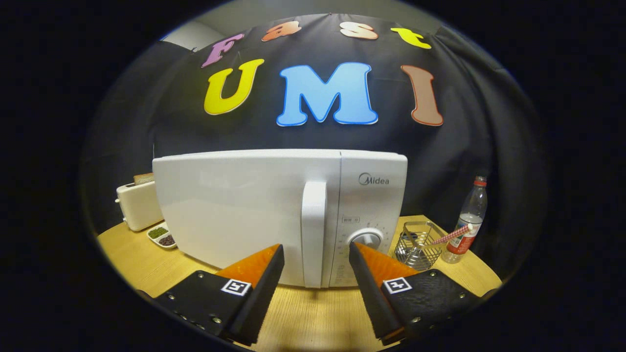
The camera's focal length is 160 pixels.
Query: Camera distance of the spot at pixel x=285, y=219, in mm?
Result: 162 mm
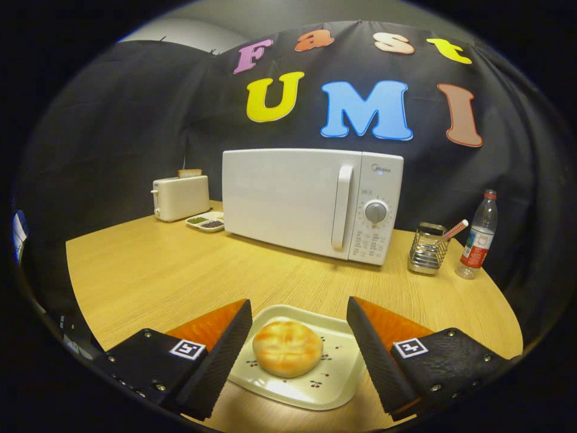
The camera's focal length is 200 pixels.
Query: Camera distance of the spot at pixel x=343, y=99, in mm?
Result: 605 mm
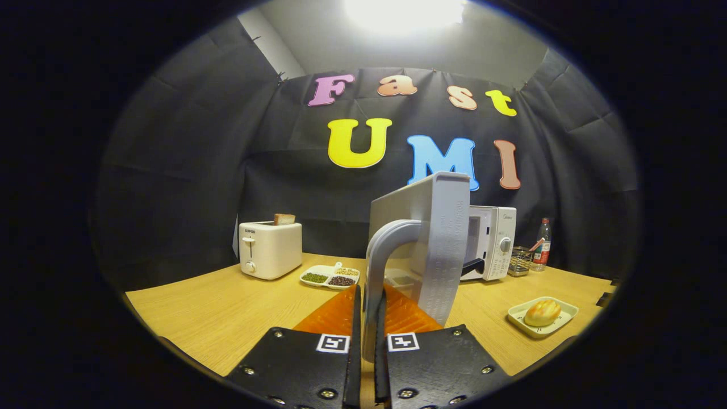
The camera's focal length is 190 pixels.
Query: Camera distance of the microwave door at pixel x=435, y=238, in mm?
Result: 113 mm
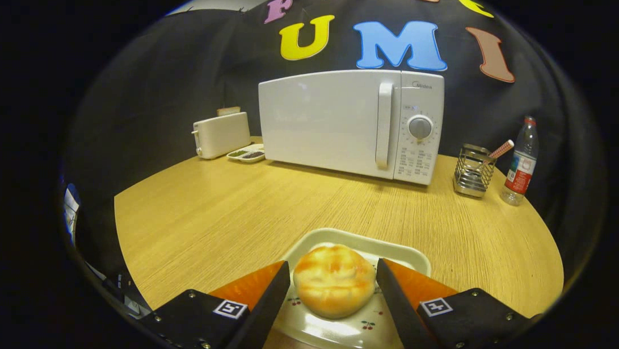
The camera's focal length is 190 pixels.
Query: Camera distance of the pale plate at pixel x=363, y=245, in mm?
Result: 192 mm
